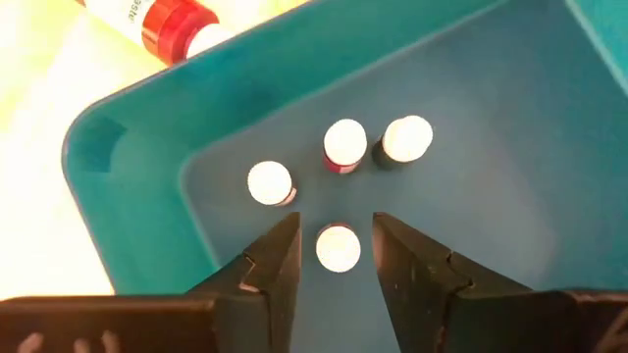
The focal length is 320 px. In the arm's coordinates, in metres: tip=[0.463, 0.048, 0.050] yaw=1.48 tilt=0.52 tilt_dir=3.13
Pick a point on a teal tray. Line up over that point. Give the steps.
Teal tray: at (137, 176)
Spot straight below the gripper: (341, 229)
Gap right in the picture ≈ -0.085 m
Gap up in the picture ≈ 0.021 m
Picture right, in the arm's axes = (cos(yaw), sin(yaw)) = (cos(1.48), sin(1.48)) = (0.091, 0.996)
Picture up, in the arm's axes = (-sin(yaw), cos(yaw)) = (-0.996, 0.091)
Move = gap right × picture right + gap up × picture up = -0.085 × (0.091, 0.996) + 0.021 × (-0.996, 0.091) = (-0.029, -0.083) m
Target = tip + move = (0.463, 0.048) + (-0.029, -0.083) = (0.434, -0.035) m
Length of the move = √((-0.029)² + (-0.083)²) = 0.088 m
Lined up before the move (within 0.02 m)? 0.088 ≥ 0.02, so no
